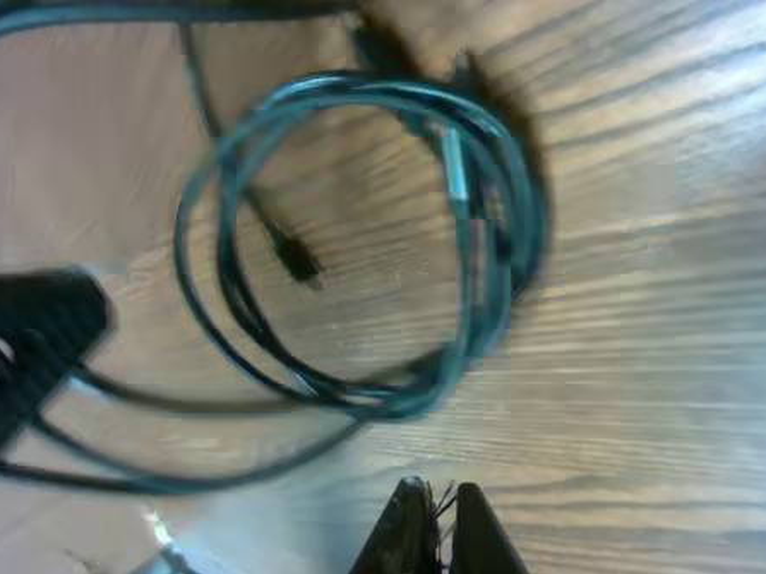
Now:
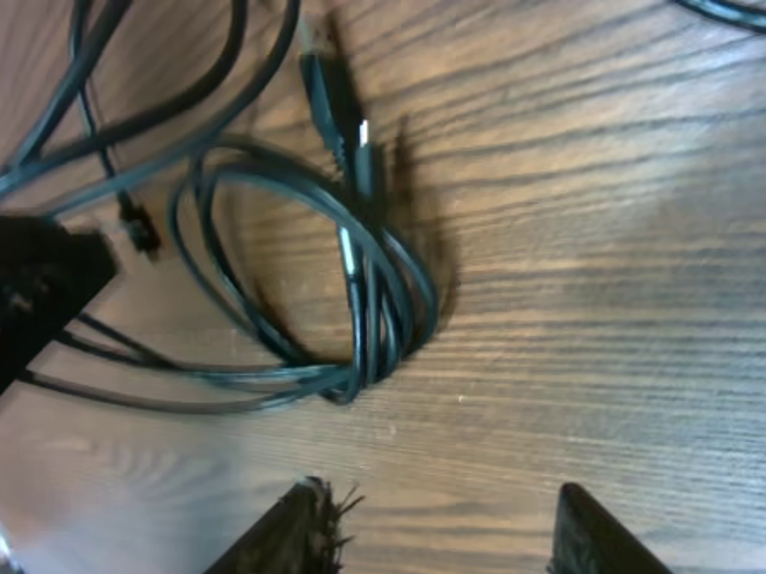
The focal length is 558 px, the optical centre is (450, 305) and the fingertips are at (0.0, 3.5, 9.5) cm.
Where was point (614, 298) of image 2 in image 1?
[731, 249]
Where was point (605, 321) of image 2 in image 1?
[723, 275]
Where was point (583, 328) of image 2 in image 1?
[698, 285]
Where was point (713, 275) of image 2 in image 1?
out of view
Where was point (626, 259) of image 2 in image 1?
[741, 204]
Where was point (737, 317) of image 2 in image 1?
out of view
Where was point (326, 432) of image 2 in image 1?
[433, 417]
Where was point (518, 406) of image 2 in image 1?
[632, 375]
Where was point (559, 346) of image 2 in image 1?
[672, 307]
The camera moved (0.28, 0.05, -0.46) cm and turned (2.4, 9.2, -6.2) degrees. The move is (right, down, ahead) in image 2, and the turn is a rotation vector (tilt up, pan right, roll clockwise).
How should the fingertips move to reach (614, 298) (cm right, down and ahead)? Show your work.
In image 1: (731, 249)
Lens distortion: small
Corrected for the turn = (731, 249) rotated by (-2.4, -9.2, 6.2) degrees = (629, 299)
Disparity in x = 629 − 614 = 15 px
Pixels from centre = 629 − 450 = 179 px
Depth = (focal length × move right − pixels from centre × move ahead) / disparity = (558 × 0.28 − 179 × (-0.46)) / 15 = (156.24 − (-82.34)) / 15 = 238.58 / 15 = 15.9 cm
Right of the camera = (x − centre x) × depth / focal length = (614 − 450) × 15.9 / 558 = 4.7 cm
Down from the camera = (y − centre y) × depth / focal length = (298 − 305) × 15.9 / 558 = -0.2 cm
Offset = (right, down, depth) − fingertips = (4.7, -0.2, 15.9) − (0.0, 3.5, 9.5) = (4.7, -3.7, 6.4) cm
If I closed now, would that point be between the fingertips? no
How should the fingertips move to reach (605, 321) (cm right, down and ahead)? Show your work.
In image 1: (723, 275)
Lens distortion: small
Corrected for the turn = (723, 275) rotated by (-2.4, -9.2, 6.2) degrees = (620, 323)
Disparity in x = 620 − 605 = 15 px
Pixels from centre = 620 − 450 = 170 px
Depth = (focal length × move right − pixels from centre × move ahead) / disparity = (558 × 0.28 − 170 × (-0.46)) / 15 = (156.24 − (-78.2)) / 15 = 234.44 / 15 = 15.6 cm
Right of the camera = (x − centre x) × depth / focal length = (605 − 450) × 15.6 / 558 = 4.3 cm
Down from the camera = (y − centre y) × depth / focal length = (321 − 305) × 15.6 / 558 = 0.4 cm
Offset = (right, down, depth) − fingertips = (4.3, 0.4, 15.6) − (0.0, 3.5, 9.5) = (4.3, -3.1, 6.1) cm
If I closed now, would that point be between the fingertips? no
